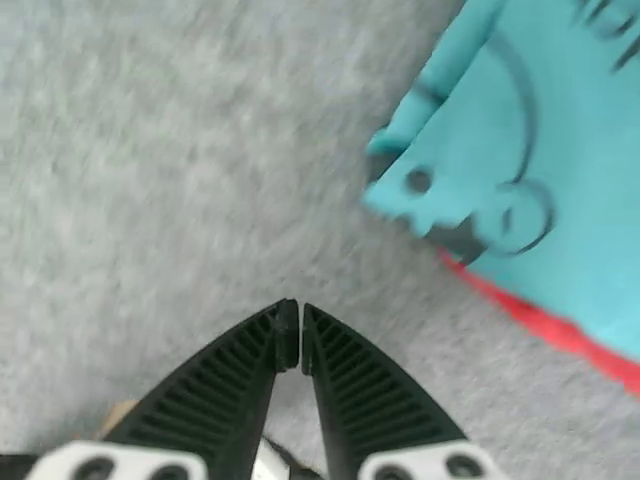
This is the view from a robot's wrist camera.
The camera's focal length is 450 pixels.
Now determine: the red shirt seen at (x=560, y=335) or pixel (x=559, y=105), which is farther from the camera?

The red shirt seen at (x=560, y=335).

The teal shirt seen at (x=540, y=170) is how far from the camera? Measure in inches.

6.0 in.

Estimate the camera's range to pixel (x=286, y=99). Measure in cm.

18.2 cm.

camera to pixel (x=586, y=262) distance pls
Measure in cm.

16.2 cm.

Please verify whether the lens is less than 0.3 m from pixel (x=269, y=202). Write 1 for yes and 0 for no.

1

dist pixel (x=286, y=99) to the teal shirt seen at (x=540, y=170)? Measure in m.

0.099 m.

